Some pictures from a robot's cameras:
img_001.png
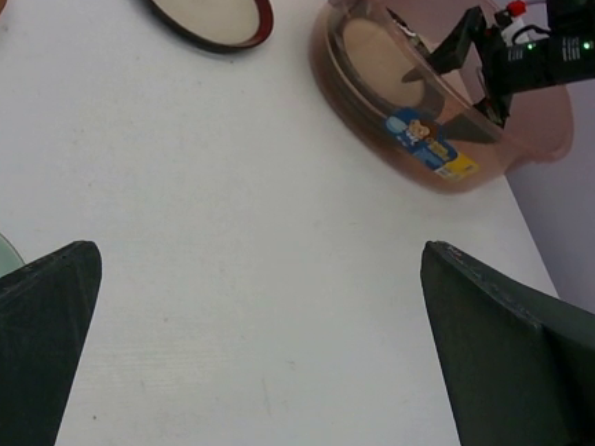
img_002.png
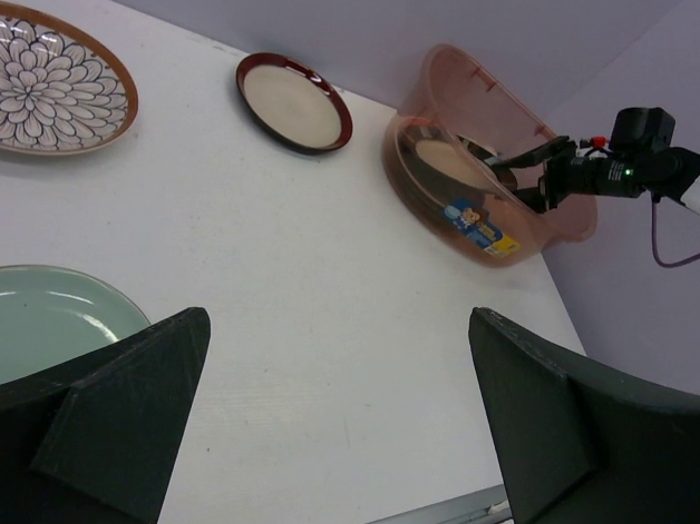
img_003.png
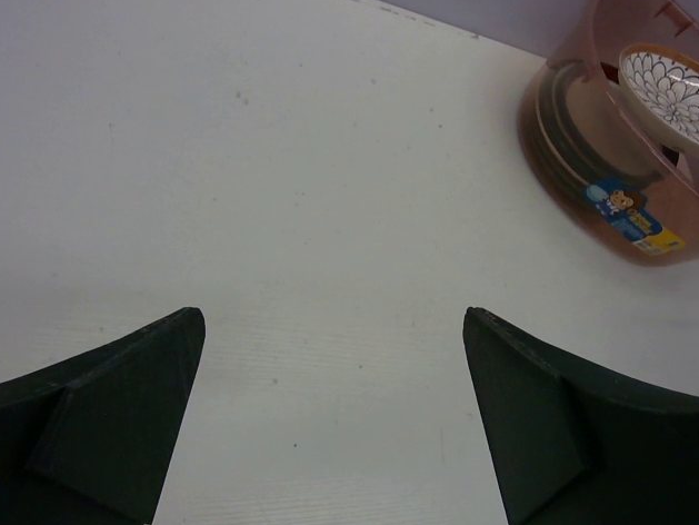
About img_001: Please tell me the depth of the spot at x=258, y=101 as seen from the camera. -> about 64.5 cm
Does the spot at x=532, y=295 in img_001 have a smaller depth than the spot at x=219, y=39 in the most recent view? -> yes
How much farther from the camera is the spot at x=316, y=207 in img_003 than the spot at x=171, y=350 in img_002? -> 34.9 cm
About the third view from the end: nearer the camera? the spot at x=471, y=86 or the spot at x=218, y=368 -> the spot at x=218, y=368
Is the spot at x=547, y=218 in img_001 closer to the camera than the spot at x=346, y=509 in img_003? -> no
